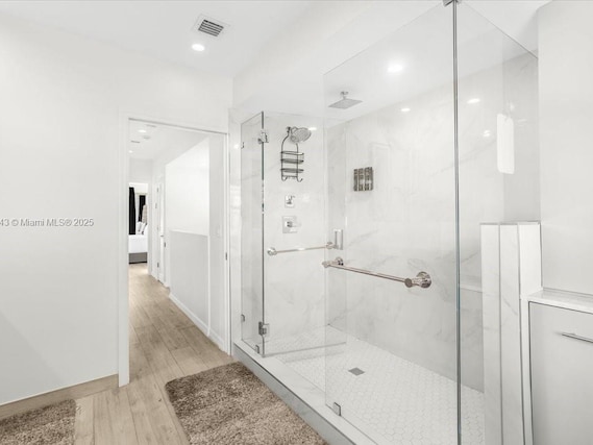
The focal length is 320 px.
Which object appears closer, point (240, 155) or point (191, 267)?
point (240, 155)

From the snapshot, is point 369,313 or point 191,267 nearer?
point 369,313

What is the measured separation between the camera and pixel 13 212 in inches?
80.6

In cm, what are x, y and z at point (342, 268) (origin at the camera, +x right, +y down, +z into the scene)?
(30, 30, 210)

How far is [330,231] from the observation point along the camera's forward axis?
7.36 ft

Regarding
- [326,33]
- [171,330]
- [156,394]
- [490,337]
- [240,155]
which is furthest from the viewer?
[171,330]

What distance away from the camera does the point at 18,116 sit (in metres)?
2.05

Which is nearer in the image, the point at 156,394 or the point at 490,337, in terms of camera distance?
the point at 490,337

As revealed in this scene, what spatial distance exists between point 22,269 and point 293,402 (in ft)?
6.56

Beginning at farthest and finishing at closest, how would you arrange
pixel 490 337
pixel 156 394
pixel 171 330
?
pixel 171 330 → pixel 156 394 → pixel 490 337

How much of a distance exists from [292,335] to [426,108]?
7.22 ft

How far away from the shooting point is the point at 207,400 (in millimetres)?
2190

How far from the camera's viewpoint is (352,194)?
196cm

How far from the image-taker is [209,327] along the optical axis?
11.0 feet

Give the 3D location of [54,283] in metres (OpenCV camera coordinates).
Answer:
(-1.69, 0.43, 2.19)

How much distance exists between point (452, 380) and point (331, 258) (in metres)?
0.99

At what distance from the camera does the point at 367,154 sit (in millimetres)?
1859

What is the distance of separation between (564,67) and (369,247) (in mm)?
1268

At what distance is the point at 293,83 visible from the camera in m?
2.40

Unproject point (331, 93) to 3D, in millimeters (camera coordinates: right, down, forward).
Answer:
(230, -841, 2065)

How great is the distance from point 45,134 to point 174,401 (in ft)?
6.66

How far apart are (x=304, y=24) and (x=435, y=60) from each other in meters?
0.92

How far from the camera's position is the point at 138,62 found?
8.15 feet
